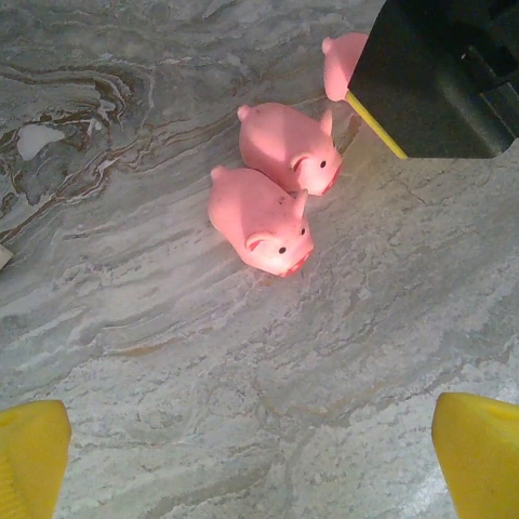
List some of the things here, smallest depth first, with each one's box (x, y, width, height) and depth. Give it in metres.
- pink pig toy: [209, 165, 105, 112]; 0.158 m
- pink pig toy: [237, 103, 105, 93]; 0.171 m

